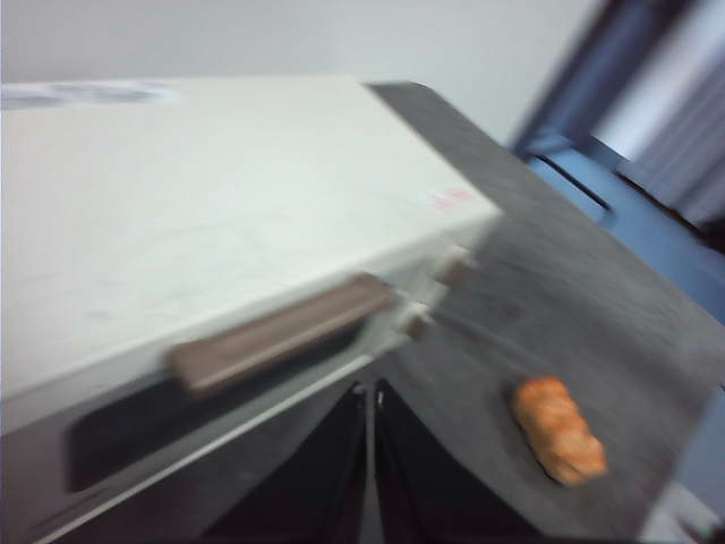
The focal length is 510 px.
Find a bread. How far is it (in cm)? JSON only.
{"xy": [559, 427], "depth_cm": 50.0}
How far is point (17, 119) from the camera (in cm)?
29.3
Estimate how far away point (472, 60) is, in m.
1.22
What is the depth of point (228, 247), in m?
0.28
